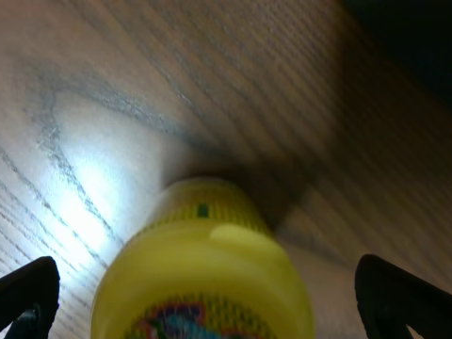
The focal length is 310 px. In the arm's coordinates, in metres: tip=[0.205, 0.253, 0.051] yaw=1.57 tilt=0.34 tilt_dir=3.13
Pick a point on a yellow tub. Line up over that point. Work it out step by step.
Yellow tub: pixel (201, 282)
Going straight down, the gripper lands at: (203, 224)
Offset right in the picture ≈ 0.000 m
Offset up in the picture ≈ 0.013 m (measured parallel to the ground, though from here the point appears below the landing spot)
Picture right, in the arm's axes = (cos(yaw), sin(yaw)) = (cos(1.57), sin(1.57)) = (0.001, 1.000)
Picture up, in the arm's axes = (-sin(yaw), cos(yaw)) = (-1.000, 0.001)
Move = offset right × picture right + offset up × picture up = 0.000 × (0.001, 1.000) + 0.013 × (-1.000, 0.001) = (-0.013, 0.000) m
Goal = tip + move = (0.205, 0.253) + (-0.013, 0.000) = (0.192, 0.253) m
Distance to move = √((-0.013)² + 0.000²) = 0.013 m
Lined up already (within 0.02 m)? 0.013 < 0.02, so yes
